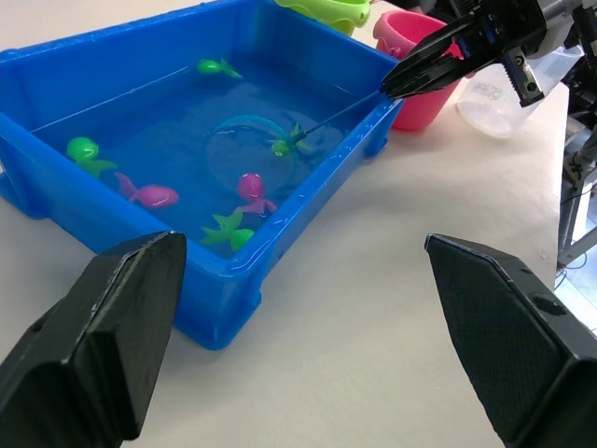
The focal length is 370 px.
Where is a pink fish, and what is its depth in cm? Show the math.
Location: (154, 196)
Endpoints: (120, 185), (176, 203)
Span in pixels = sqrt((176 - 120)^2 + (203 - 185)^2) = 59 px
Actual span: about 3.6 cm
Distance = focal length * actual span / span in pixels = 370 * 3.6 / 59 = 22.6 cm
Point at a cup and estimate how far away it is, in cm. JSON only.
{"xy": [490, 107], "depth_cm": 42.5}
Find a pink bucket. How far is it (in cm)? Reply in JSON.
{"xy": [398, 23], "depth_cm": 38.4}
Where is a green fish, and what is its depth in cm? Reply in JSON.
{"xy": [208, 67], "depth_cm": 34.3}
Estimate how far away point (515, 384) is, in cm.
6.4
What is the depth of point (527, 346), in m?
0.062
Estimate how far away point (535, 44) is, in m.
0.243
